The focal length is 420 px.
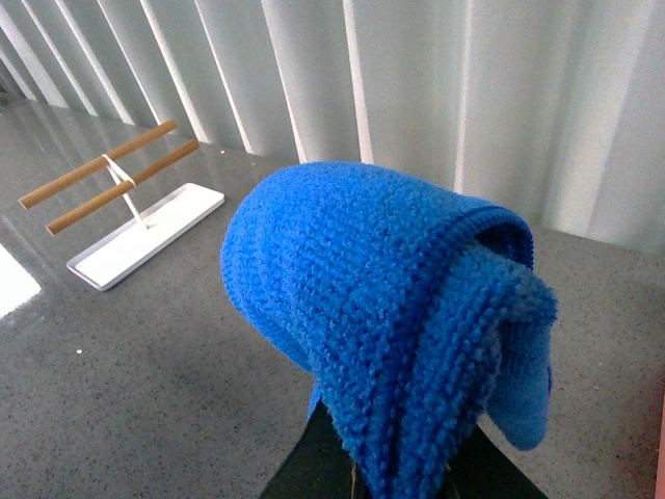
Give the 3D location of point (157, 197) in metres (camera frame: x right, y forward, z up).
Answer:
(-0.331, 0.780, 0.109)

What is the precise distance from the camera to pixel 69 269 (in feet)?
2.119

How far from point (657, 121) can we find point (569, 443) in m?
0.324

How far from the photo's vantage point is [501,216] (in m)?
0.080

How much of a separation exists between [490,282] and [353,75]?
0.569 meters

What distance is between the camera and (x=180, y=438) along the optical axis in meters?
0.399

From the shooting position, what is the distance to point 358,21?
51.9cm

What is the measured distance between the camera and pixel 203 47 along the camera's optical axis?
74.4 centimetres

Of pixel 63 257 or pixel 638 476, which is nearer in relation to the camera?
pixel 638 476

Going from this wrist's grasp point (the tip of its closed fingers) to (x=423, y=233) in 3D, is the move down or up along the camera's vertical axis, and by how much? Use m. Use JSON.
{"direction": "up", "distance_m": 0.026}

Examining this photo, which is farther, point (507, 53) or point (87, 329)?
point (87, 329)

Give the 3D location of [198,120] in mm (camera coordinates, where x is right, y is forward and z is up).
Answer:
(-291, 896, 293)

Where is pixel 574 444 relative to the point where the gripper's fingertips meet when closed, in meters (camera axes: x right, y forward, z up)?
(0.191, 0.237, -0.134)

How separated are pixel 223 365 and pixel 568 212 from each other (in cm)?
46.3

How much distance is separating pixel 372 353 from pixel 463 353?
0.014m

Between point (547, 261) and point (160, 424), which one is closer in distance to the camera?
point (160, 424)

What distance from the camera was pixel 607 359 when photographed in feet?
1.276

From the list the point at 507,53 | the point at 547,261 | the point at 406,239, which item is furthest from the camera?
the point at 547,261

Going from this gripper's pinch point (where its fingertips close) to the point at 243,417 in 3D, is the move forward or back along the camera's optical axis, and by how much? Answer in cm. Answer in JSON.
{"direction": "forward", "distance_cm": 30.4}

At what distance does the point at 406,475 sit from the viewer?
62 millimetres

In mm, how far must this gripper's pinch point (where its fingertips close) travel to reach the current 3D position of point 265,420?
336

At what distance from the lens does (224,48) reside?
69.7 centimetres

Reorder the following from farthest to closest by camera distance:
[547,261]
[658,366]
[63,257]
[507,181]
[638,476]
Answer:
1. [63,257]
2. [507,181]
3. [547,261]
4. [658,366]
5. [638,476]

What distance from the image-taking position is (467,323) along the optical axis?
6.3 centimetres

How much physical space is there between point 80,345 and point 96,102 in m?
0.904

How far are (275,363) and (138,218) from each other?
384mm

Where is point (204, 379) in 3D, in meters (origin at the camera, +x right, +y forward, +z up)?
(-0.139, 0.445, -0.136)
